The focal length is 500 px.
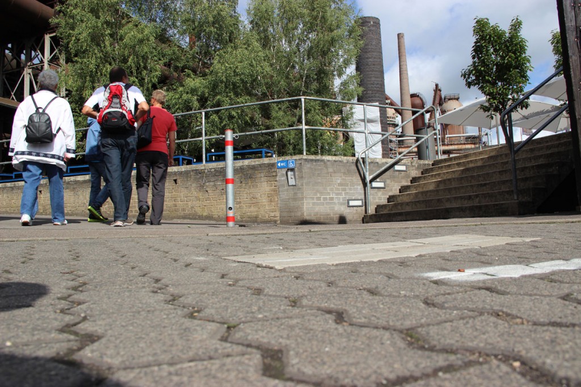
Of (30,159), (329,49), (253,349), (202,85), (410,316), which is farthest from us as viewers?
(329,49)

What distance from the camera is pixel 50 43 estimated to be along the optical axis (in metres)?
23.2

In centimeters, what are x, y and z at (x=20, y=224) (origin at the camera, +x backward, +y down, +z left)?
(-677, 43, 367)

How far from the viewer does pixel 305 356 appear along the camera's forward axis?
4.37 feet

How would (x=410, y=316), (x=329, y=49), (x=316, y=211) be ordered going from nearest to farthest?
(x=410, y=316), (x=316, y=211), (x=329, y=49)

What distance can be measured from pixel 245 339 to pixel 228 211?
5504 mm

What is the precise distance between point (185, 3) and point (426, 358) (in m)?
22.2

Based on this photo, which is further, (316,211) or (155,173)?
(316,211)

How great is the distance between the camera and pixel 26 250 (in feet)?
13.6

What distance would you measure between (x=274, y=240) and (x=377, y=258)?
1.90 m

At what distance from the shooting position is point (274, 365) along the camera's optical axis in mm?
1270

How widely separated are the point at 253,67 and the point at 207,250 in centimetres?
1709

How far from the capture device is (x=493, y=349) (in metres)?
1.37

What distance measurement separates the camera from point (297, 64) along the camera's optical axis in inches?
983

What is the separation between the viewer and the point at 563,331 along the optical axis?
1.52 m

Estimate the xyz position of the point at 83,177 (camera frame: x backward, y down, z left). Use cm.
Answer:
(-1316, -43, 545)

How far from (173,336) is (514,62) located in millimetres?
13257

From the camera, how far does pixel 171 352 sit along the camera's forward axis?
1.39m

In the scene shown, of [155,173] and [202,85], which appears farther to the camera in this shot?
[202,85]

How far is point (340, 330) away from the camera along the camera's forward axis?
5.23ft

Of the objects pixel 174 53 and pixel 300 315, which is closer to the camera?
pixel 300 315

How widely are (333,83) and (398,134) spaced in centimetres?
1415

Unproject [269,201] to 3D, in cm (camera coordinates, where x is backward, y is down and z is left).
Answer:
(-1102, 18, 47)
